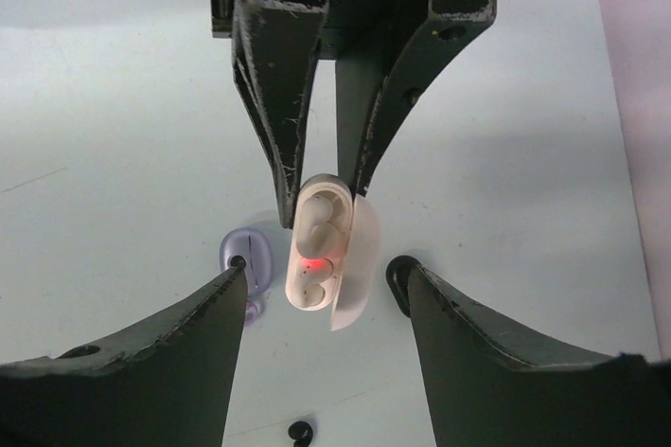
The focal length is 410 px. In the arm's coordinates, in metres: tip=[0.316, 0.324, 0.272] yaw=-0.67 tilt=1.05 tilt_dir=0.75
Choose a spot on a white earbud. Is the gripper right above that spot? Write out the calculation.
White earbud: at (318, 234)
Where the gripper would land: (311, 277)
Offset right in the image ≈ 0.001 m
Offset up in the image ≈ 0.018 m
Image right, in the arm's axes = (cos(yaw), sin(yaw)) = (cos(-0.67), sin(-0.67)) = (0.784, -0.621)
Image up, in the arm's axes = (-sin(yaw), cos(yaw)) = (0.621, 0.784)
Move = offset right · image right + offset up · image up = 0.001 · (0.784, -0.621) + 0.018 · (0.621, 0.784) = (0.012, 0.013) m
Target = tip + move = (0.316, 0.324) + (0.012, 0.013) = (0.328, 0.337) m
Length of the move = √(0.012² + 0.013²) = 0.018 m
Lined up (within 0.02 m)? 0.018 < 0.02, so yes
